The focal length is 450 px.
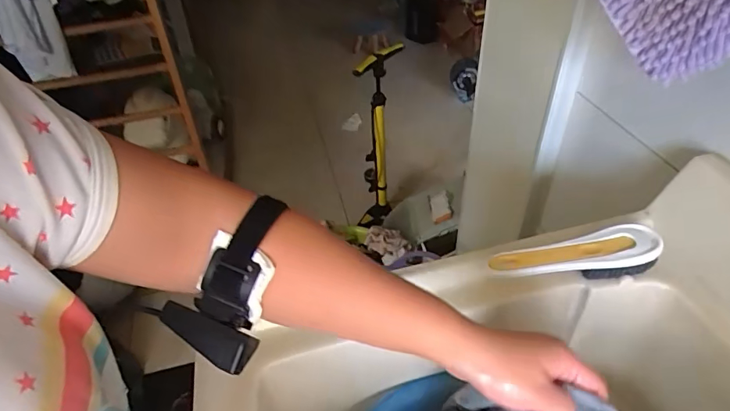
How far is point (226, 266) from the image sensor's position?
30.8cm

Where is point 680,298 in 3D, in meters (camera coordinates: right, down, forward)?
(0.334, 0.098, 0.476)

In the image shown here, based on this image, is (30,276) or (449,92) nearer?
(30,276)

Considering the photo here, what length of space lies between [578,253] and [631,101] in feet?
1.180

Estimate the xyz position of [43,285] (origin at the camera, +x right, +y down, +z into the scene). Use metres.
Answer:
(-0.178, 0.044, 0.249)

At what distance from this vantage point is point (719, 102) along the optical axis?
0.634m

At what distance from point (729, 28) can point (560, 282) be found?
0.917 feet

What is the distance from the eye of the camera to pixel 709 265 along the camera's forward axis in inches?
18.47

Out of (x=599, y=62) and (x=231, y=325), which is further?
(x=599, y=62)

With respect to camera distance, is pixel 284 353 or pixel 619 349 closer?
pixel 284 353

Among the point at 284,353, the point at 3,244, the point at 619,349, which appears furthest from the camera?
the point at 619,349

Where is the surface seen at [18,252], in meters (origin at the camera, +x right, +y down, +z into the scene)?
(-0.179, 0.024, 0.232)

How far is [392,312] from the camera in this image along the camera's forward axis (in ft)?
1.073

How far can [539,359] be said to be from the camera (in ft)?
1.035

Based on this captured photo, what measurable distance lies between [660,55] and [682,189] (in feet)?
0.528

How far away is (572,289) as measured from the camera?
496 mm

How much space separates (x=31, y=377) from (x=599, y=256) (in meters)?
0.489

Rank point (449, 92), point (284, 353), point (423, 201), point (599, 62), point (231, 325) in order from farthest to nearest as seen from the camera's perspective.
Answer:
point (449, 92), point (423, 201), point (599, 62), point (284, 353), point (231, 325)

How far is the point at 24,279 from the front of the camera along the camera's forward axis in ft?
0.782

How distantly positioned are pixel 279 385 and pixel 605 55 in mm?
639

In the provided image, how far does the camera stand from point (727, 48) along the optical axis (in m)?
0.400

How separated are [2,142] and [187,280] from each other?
140 millimetres

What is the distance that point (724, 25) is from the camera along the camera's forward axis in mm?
395
